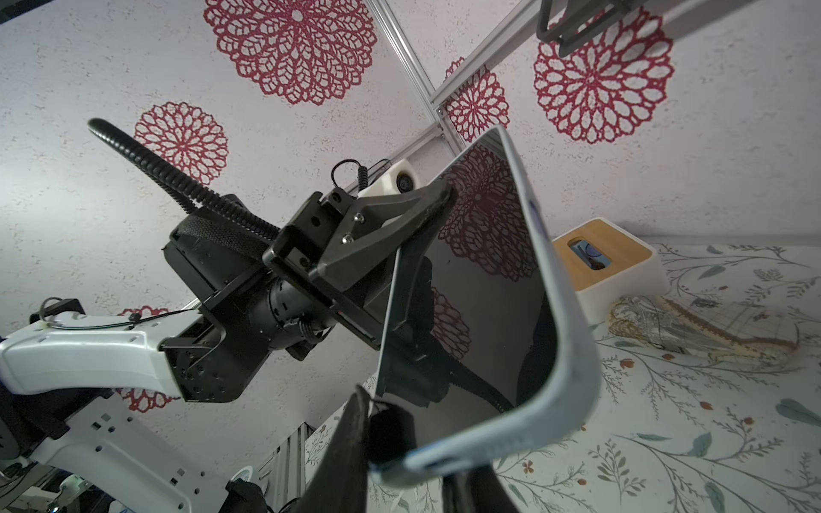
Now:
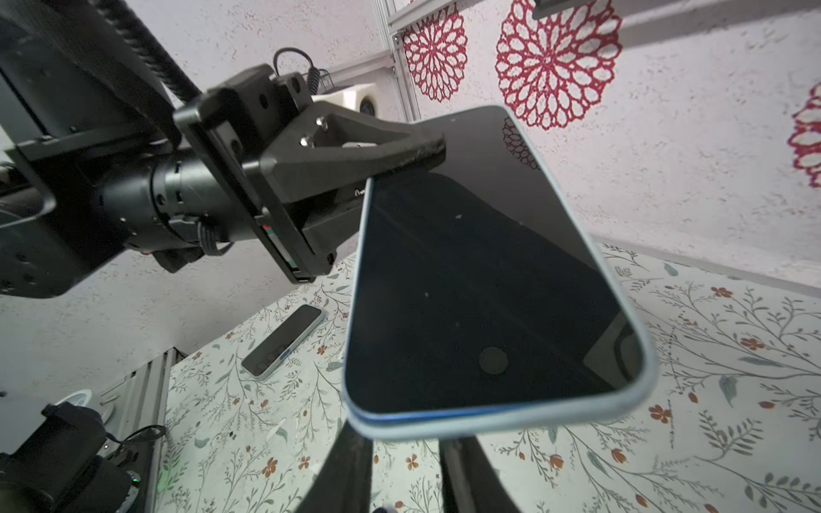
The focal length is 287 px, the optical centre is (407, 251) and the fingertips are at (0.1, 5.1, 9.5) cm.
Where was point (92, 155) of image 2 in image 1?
[240, 293]
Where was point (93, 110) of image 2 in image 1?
[233, 265]
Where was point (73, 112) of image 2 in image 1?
[225, 271]
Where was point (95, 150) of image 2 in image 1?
[240, 289]
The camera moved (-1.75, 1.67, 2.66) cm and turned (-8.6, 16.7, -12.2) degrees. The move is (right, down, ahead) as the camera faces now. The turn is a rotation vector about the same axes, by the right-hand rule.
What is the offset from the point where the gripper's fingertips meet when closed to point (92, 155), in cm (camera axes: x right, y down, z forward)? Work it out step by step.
In image 1: (240, 293)
Lens distortion: small, but non-square pixels can throw off triangulation
Estimated depth ≈ 14.8 cm
Right of the camera ≈ -16.3 cm
Down from the camera ≈ -4.6 cm
Offset = (right, down, depth) - fingertips = (-16.3, -4.6, 14.8) - (0.1, 5.1, 9.5) = (-16.4, -9.7, 5.3) cm
Would the fingertips close on that exact spot? no
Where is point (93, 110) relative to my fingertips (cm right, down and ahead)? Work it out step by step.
In image 1: (233, 265)
Lens distortion: small, but non-square pixels can throw off triangulation
Estimated depth ≈ 13.7 cm
Right of the camera ≈ -15.1 cm
Down from the camera ≈ -6.3 cm
Offset = (right, down, depth) - fingertips = (-15.1, -6.3, 13.7) - (0.1, 5.1, 9.5) = (-15.2, -11.4, 4.2) cm
Would the fingertips close on that exact spot? no
